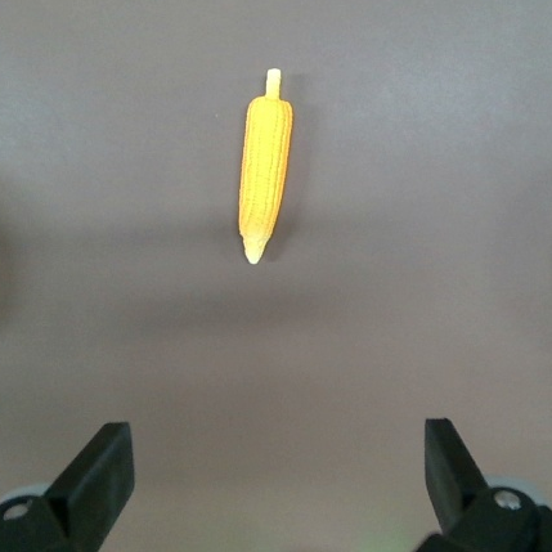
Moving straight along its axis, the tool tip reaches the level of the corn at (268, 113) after 373 mm.
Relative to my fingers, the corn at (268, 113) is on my left.
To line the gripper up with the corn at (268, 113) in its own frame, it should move 32 mm left and 154 mm up.
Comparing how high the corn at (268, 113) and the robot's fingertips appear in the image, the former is higher.
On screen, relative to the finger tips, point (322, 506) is lower.
